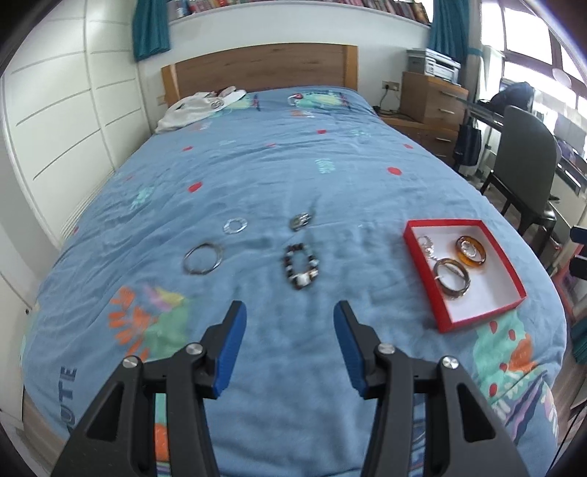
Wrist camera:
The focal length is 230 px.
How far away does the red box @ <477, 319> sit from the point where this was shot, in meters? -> 0.228 m
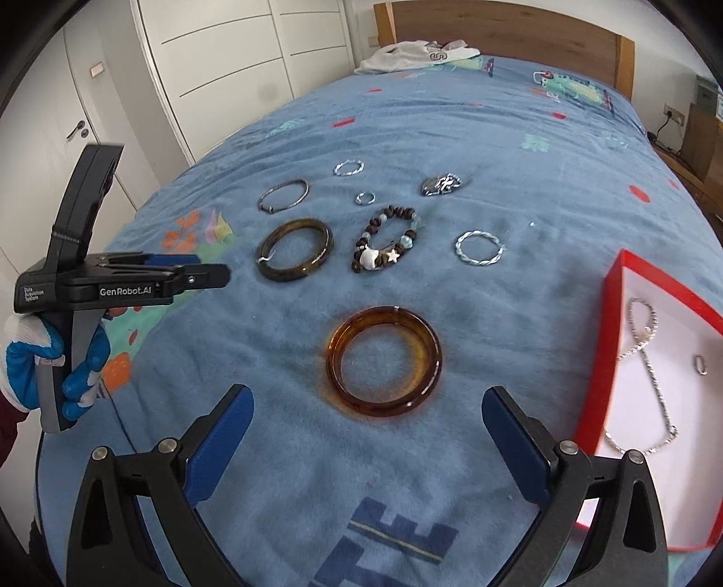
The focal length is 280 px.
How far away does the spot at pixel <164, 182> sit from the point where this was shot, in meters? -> 1.135 m
